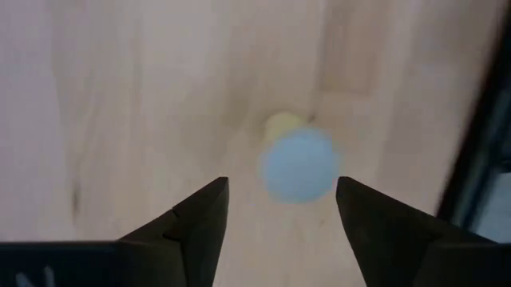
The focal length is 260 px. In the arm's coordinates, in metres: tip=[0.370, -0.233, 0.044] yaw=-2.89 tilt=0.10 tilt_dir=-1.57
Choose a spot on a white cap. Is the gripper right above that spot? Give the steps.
White cap: at (298, 165)
Where the gripper would land: (273, 158)
Error right in the picture ≈ 0.004 m
Error up in the picture ≈ 0.018 m (measured in the arm's xy plane; from this camera angle, the point appears below the landing spot)
Picture right, in the arm's axes = (cos(yaw), sin(yaw)) = (cos(-2.89), sin(-2.89)) = (-0.969, -0.249)
Picture up, in the arm's axes = (-sin(yaw), cos(yaw)) = (0.249, -0.969)
Move = error right × picture right + error up × picture up = 0.004 × (-0.969, -0.249) + 0.018 × (0.249, -0.969) = (0.001, -0.018) m
Goal = tip + move = (0.370, -0.233) + (0.001, -0.018) = (0.371, -0.251) m
Distance to move = √(0.001² + (-0.018)²) = 0.018 m
Lined up (within 0.02 m)? 0.018 < 0.02, so yes
